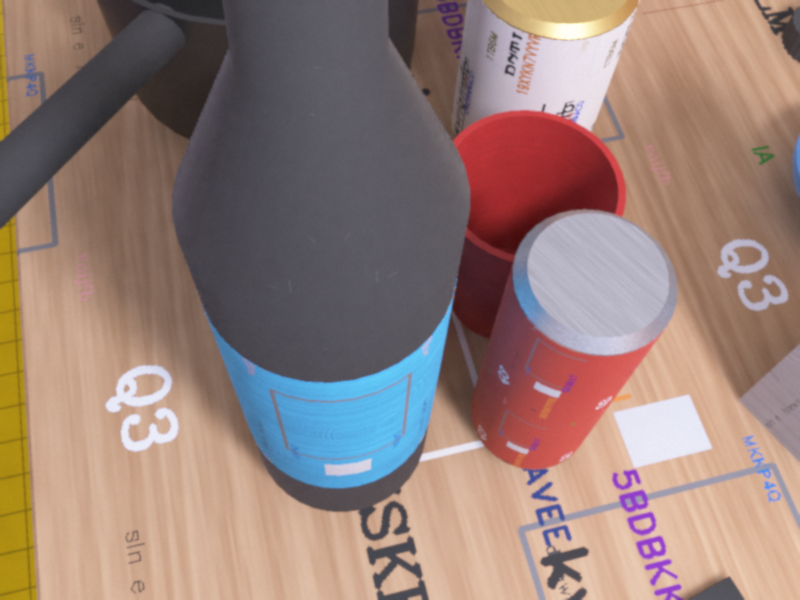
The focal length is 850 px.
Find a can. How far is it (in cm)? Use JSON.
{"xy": [569, 334], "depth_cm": 26.1}
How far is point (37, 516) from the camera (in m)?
0.361
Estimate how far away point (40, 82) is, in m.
0.468
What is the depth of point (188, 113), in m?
0.429
